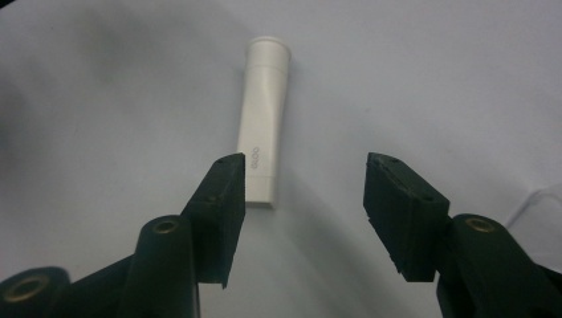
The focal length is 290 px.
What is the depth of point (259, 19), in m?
0.19
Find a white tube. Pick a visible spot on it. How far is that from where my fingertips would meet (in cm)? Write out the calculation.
Where the fingertips would meet: at (303, 181), depth ≈ 11.2 cm
White tube: at (268, 54), depth ≈ 14.6 cm
Ahead = object depth - fingertip depth = 14.6 - 11.2 = 3.4 cm
Right of the fingertips ≈ -1.5 cm
Down from the fingertips ≈ -6.2 cm
Distance = √(ahead² + right² + down²) = √(3.4² + (-1.5)² + (-6.2)²) = 7.2 cm
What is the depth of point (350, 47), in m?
0.17
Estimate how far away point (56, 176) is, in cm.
15.7
